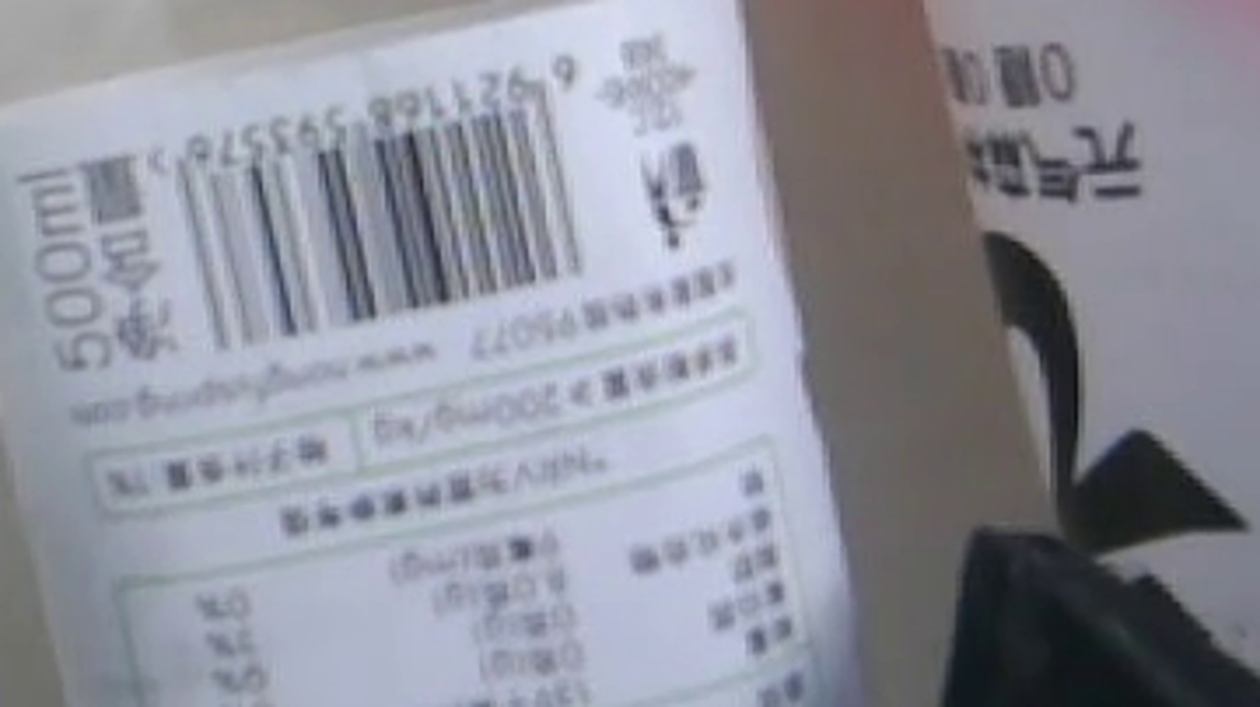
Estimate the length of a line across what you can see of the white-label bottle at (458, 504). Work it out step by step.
True size ≈ 5.8 cm
Endpoints: (39, 581), (824, 438)
Apparent size = √((824 − 39)² + (581 − 438)²) = 798 px
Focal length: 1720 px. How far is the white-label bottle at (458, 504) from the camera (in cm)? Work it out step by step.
Depth = focal length × true size / apparent size = 1720 × 5.8 / 798 = 12.5 cm
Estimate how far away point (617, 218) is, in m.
0.115
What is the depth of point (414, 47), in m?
0.112
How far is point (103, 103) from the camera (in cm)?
11.5
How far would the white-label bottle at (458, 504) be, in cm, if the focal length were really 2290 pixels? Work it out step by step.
Depth = focal length × true size / apparent size = 2290 × 5.8 / 798 = 16.6 cm
